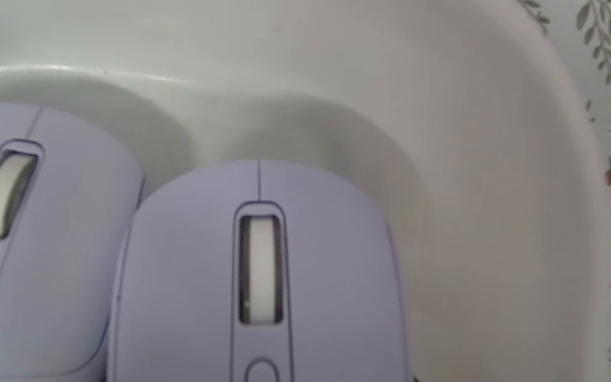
What margin of depth does the point at (85, 22) have over the point at (8, 147)?
0.021 m.
How far off is the lilac mouse @ (251, 313) from whoever took this picture?
0.075 m.
What's the range from the camera to the point at (107, 228)?
0.088 m.
If I drew a straight line from the lilac mouse @ (251, 313) to the point at (107, 228), how long would it be?
0.039 m.
What's the depth to the point at (238, 342)?
0.073 m.
If I'm looking through this camera, how far away is the point at (400, 312)?
0.082 m.
